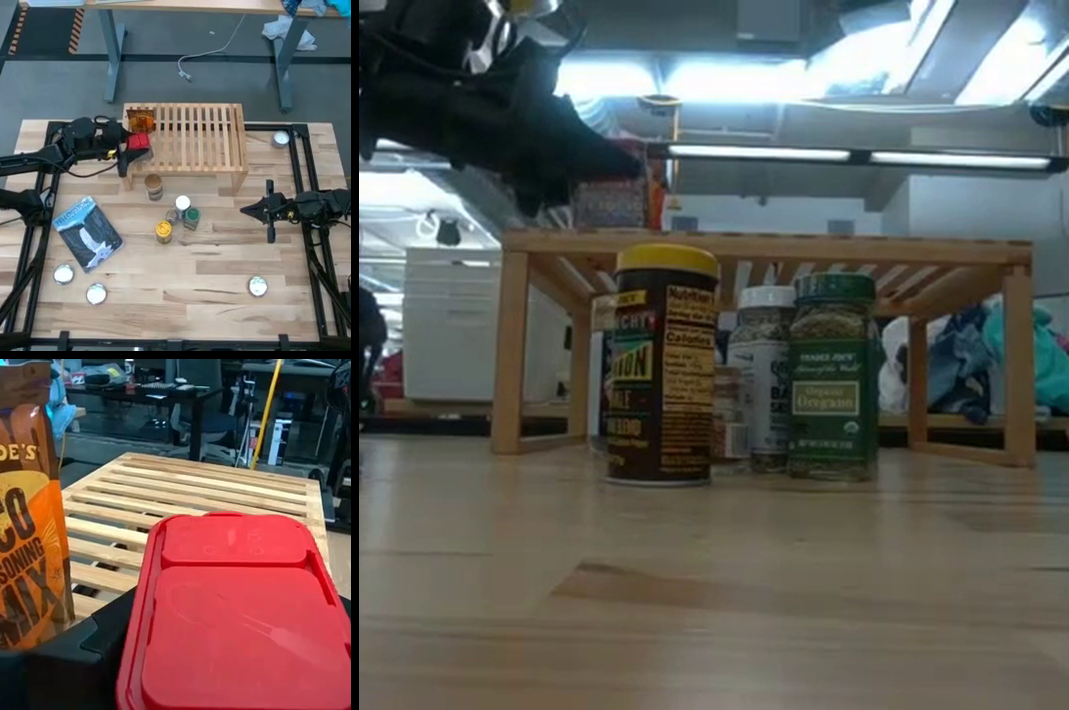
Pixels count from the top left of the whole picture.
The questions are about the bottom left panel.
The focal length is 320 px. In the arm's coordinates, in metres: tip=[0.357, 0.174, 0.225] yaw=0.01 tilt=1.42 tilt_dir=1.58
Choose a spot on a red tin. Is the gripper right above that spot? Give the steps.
Red tin: at (249, 618)
Going straight down, the gripper lands at: (207, 697)
Offset right in the picture ≈ 0.003 m
Offset up in the picture ≈ -0.039 m (as if seen from straight overhead; perspective puts the point's pixel above the landing spot)
Picture right, in the arm's axes = (cos(yaw), sin(yaw)) = (cos(0.01), sin(0.01)) = (1.000, 0.010)
Picture up, in the arm's axes = (-sin(yaw), cos(yaw)) = (-0.010, 1.000)
Move = offset right × picture right + offset up × picture up = 0.003 × (1.000, 0.010) + (-0.039) × (-0.010, 1.000) = (0.003, -0.039) m
Target = tip + move = (0.357, 0.174) + (0.003, -0.039) = (0.360, 0.135) m
Distance to move = √(0.003² + (-0.039)²) = 0.039 m
Lined up (within 0.02 m)? 0.039 ≥ 0.02, so no
